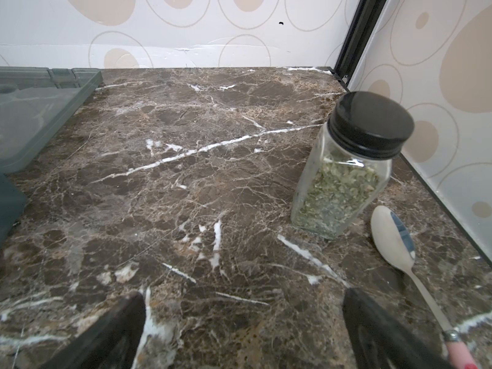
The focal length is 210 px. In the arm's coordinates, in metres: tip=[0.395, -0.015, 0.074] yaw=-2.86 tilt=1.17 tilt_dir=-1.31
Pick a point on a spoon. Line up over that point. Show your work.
Spoon: pixel (392, 230)
Going straight down, the gripper lands at: (238, 324)
Error right in the image ≈ 0.133 m
Error up in the image ≈ 0.065 m
Image right, in the arm's axes = (cos(yaw), sin(yaw)) = (cos(-2.86), sin(-2.86)) = (-0.961, -0.278)
Image up, in the arm's axes = (-sin(yaw), cos(yaw)) = (0.278, -0.961)
Move = error right · image right + error up · image up = 0.133 · (-0.961, -0.278) + 0.065 · (0.278, -0.961) = (-0.110, -0.099) m
Target = tip + move = (0.395, -0.015) + (-0.110, -0.099) = (0.285, -0.114) m
Length of the move = √((-0.110)² + (-0.099)²) = 0.148 m
Lined up before moving (within 0.02 m)? 0.148 ≥ 0.02, so no
